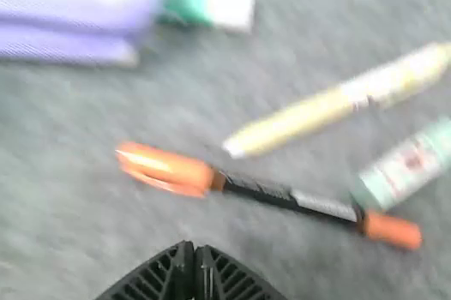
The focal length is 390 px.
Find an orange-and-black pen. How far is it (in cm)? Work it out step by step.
Pixel: (180, 174)
Edge pixels: (118, 157), (420, 241)
Apparent size = √((420 - 118)² + (241 - 157)²) = 313 px
Actual size ≈ 14.4 cm
Distance from the camera = focal length · actual size / apparent size = 390 · 14.4 / 313 = 17.9 cm
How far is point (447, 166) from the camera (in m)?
0.20
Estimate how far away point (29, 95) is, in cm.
19.6
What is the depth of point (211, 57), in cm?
21.3
